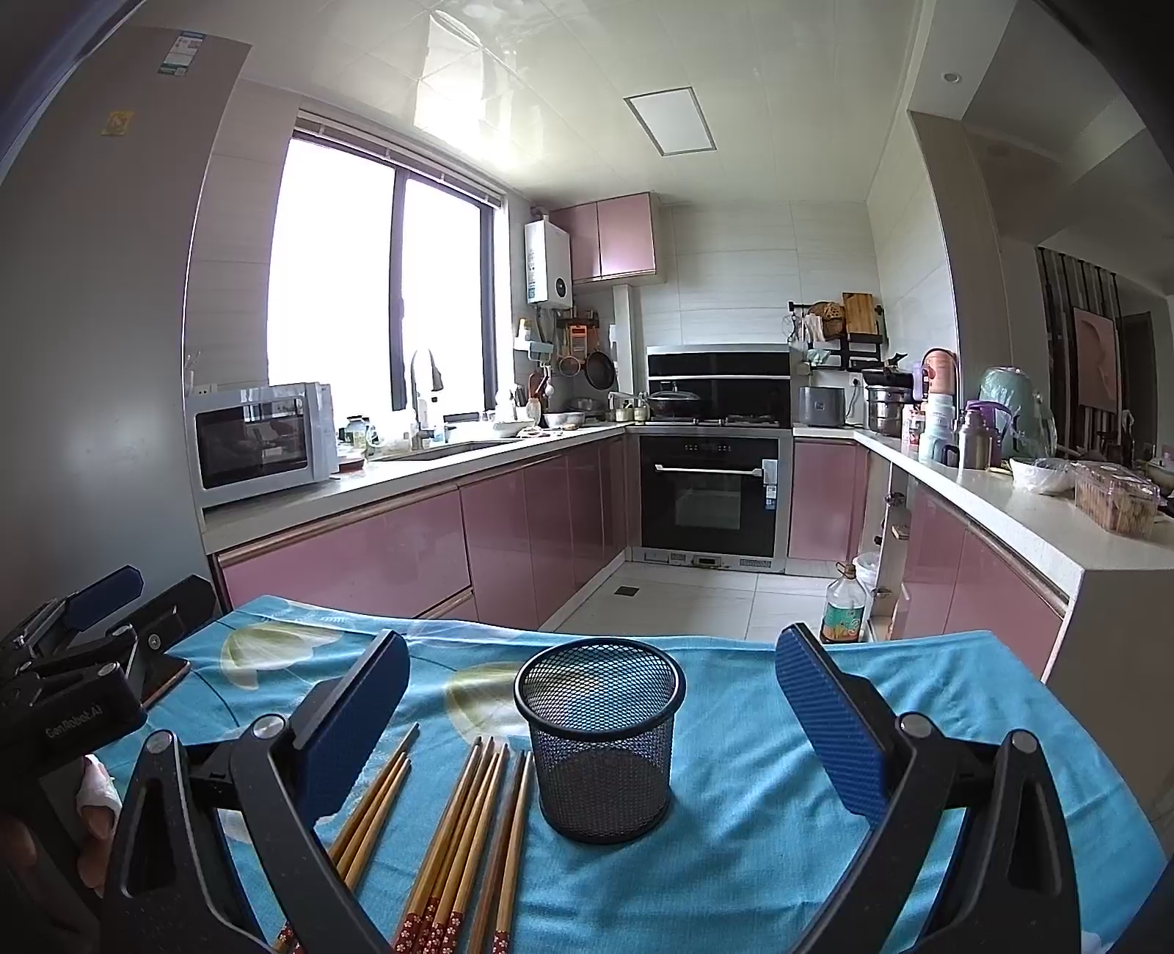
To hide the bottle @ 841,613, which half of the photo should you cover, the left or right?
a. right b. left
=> a
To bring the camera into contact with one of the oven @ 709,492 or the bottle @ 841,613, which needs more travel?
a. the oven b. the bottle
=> a
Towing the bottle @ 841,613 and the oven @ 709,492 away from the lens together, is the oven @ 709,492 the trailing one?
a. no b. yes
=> a
